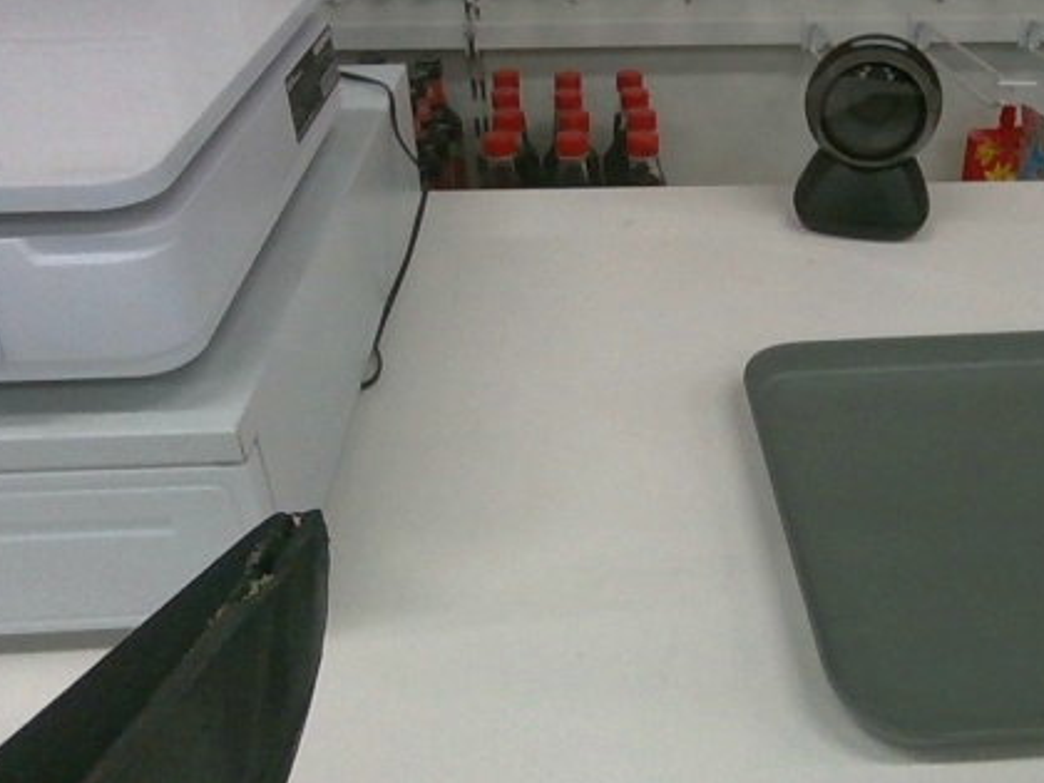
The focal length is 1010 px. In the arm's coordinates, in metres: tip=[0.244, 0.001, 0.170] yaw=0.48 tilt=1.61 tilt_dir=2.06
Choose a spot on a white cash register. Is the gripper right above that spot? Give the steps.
White cash register: at (73, 267)
Going straight down, the gripper lands: below the picture
Error right in the picture ≈ -0.186 m
Error up in the picture ≈ 0.206 m
Picture right, in the arm's axes = (cos(yaw), sin(yaw)) = (cos(0.48), sin(0.48)) = (0.887, 0.462)
Picture up, in the arm's axes = (-sin(yaw), cos(yaw)) = (-0.462, 0.887)
Move = error right × picture right + error up × picture up = -0.186 × (0.887, 0.462) + 0.206 × (-0.462, 0.887) = (-0.260, 0.097) m
Goal = tip + move = (0.244, 0.001) + (-0.260, 0.097) = (-0.016, 0.098) m
Length of the move = √((-0.260)² + 0.097²) = 0.278 m
Lined up (within 0.02 m)? 0.278 ≥ 0.02, so no
